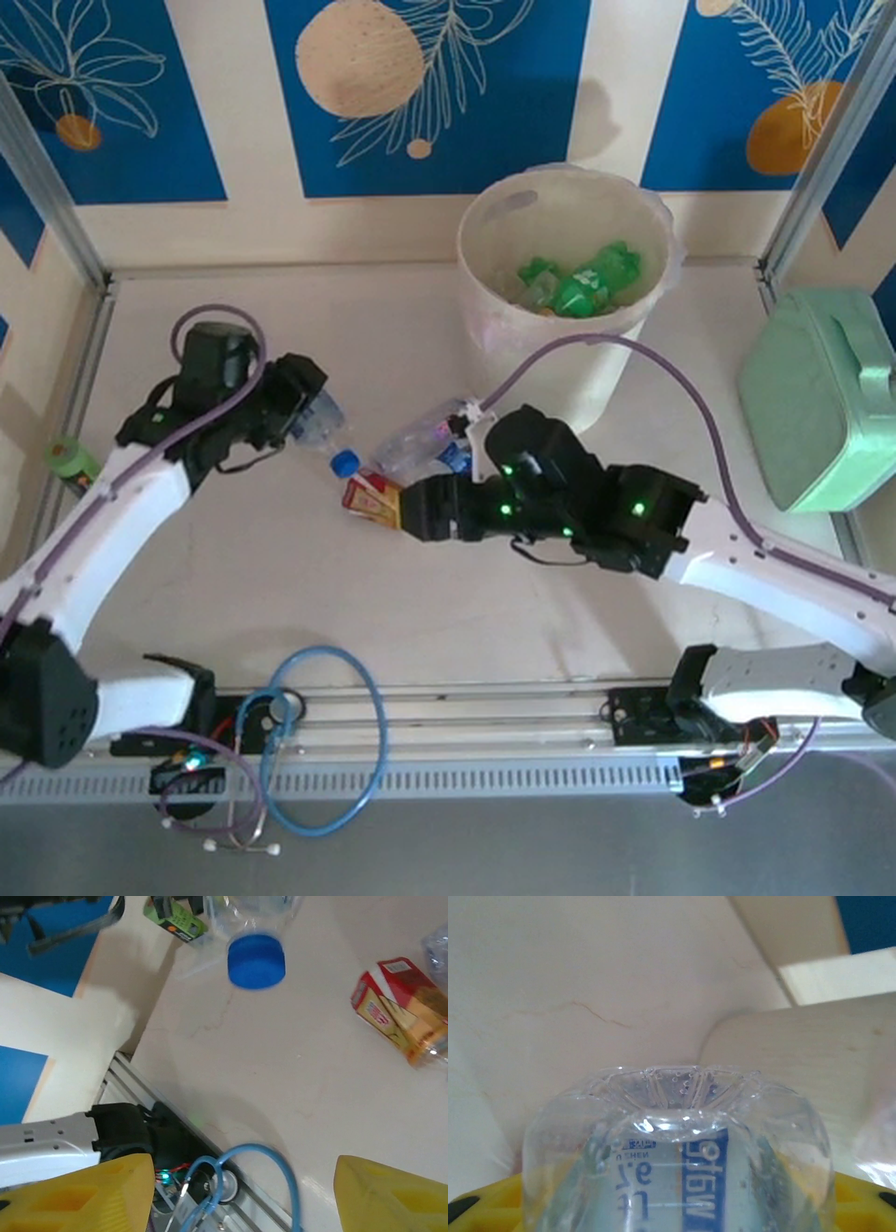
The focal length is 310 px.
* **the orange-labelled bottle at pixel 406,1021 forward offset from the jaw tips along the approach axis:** 175 mm
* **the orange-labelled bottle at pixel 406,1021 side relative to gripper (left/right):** right
